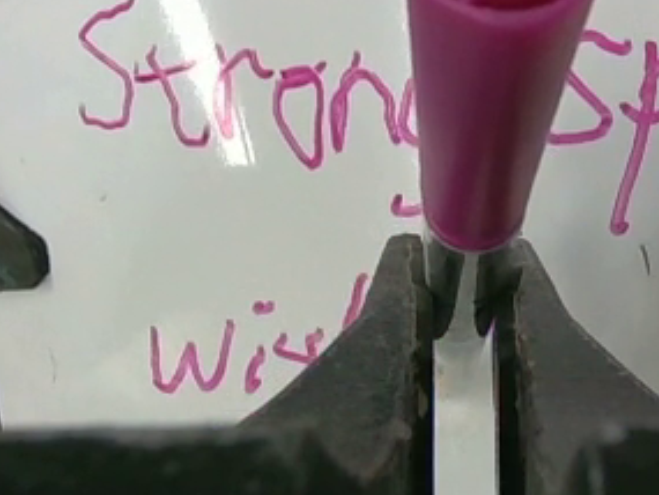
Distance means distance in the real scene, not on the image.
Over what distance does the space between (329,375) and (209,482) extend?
5.7 cm

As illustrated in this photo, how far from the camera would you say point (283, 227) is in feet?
0.710

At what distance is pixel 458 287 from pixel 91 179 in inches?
5.69

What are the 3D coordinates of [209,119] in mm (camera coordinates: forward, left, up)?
(216, 27, 30)

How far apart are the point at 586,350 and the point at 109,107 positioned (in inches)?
6.27

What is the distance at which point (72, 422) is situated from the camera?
0.895 feet

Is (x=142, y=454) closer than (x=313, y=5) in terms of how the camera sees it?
Yes

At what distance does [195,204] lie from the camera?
226 millimetres

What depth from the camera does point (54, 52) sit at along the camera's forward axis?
0.231 meters

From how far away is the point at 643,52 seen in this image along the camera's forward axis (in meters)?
0.164

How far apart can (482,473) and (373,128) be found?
0.275 ft

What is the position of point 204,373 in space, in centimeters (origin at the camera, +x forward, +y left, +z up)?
(24.4, 3.1, -3.2)

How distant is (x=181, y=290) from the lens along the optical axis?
0.779 ft

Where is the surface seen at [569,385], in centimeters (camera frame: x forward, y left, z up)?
(9.1, -2.4, -1.4)

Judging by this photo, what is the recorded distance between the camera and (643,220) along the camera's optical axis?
0.174m

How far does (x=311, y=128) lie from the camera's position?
204 millimetres

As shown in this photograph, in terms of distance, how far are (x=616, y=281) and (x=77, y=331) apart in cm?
14.9

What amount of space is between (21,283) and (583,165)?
15.5cm

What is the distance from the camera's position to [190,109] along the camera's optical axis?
218mm
